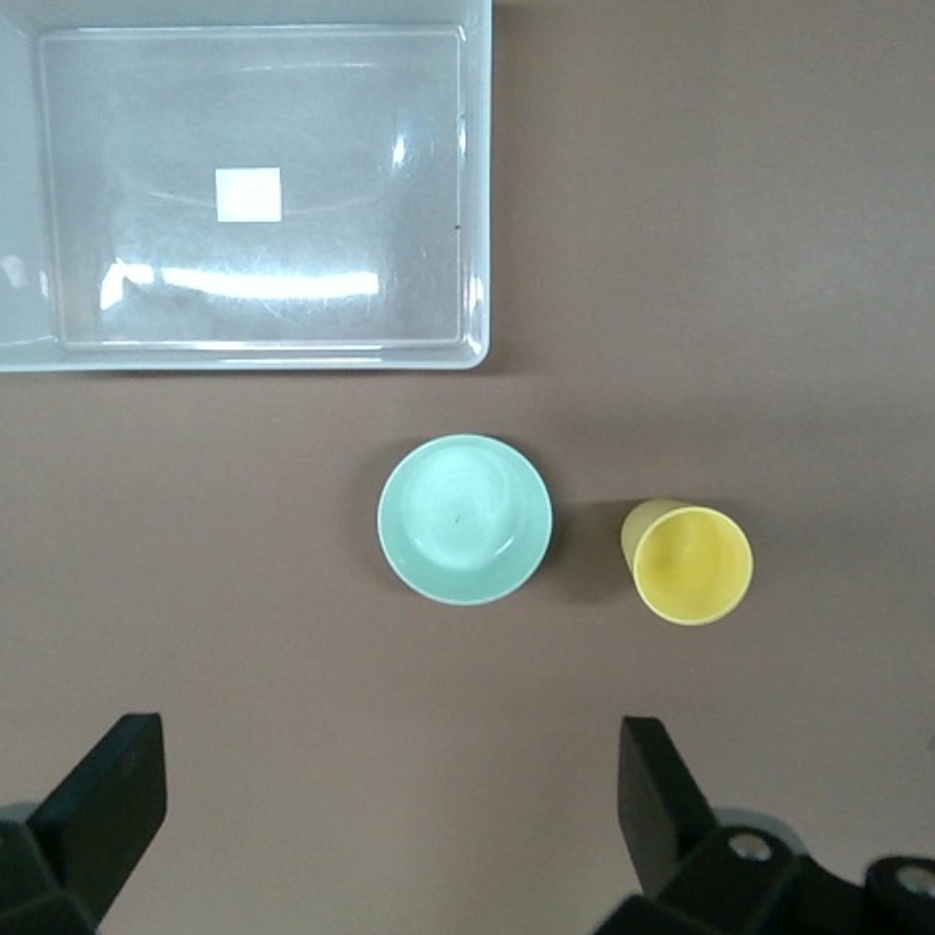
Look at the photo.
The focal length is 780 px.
the small white label @ 250,192 span across	0.04m.
depth reading for the yellow cup @ 692,562	0.54m.
distance from the mint-green bowl @ 464,518 to the yellow cup @ 692,562	0.16m.
breadth of the mint-green bowl @ 464,518	0.12m.
